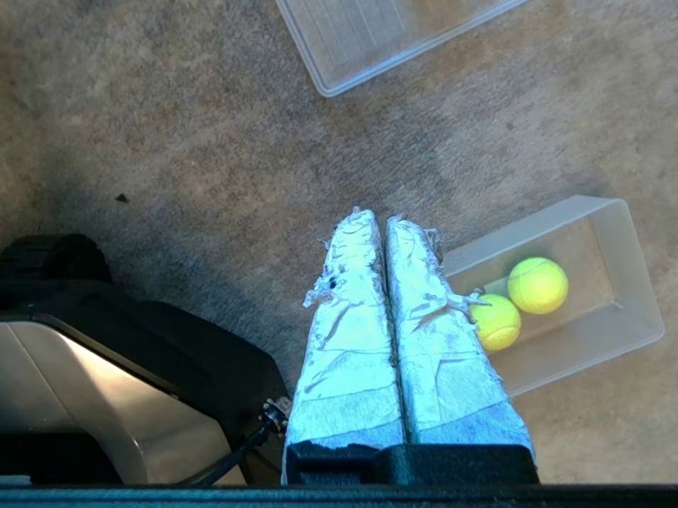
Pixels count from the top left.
Q1. I need to know: is the surface at 133,456 over 46cm from the camera? True or false?
A1. False

Q2. Tell me the distance between the surface at 290,55 and the surface at 27,214.
A2. ~37.0cm

Q3. Depth reading at the surface at 290,55?
A3. ~48.7cm

